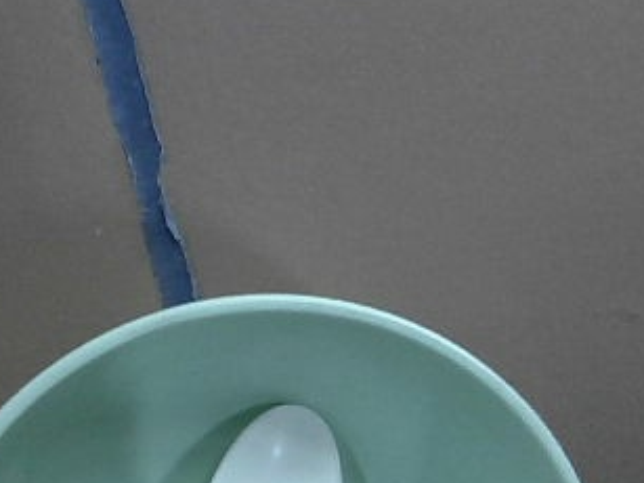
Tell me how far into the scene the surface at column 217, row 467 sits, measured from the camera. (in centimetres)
22.7 cm
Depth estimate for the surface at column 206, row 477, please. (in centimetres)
22.7 cm
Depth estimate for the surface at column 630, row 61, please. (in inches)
10.0 in
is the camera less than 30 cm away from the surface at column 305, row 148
yes
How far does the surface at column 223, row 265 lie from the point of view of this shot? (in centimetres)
23.1 cm
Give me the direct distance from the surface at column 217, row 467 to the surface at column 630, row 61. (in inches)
5.5 in
